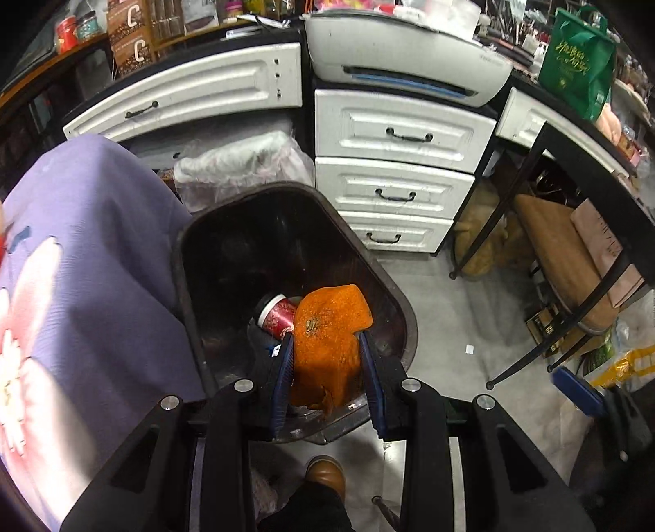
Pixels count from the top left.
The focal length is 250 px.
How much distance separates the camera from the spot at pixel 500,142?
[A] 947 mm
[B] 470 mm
[B] 470 mm
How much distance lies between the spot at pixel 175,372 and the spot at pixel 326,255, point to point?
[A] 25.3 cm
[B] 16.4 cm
[A] 25.3 cm
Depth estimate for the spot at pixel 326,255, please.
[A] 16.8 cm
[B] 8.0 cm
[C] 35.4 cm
[C] 35.4 cm
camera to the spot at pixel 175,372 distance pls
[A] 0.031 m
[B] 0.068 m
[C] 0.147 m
[C] 0.147 m
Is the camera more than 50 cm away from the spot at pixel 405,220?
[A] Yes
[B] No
[A] Yes
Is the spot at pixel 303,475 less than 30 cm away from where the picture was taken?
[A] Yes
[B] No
[B] No
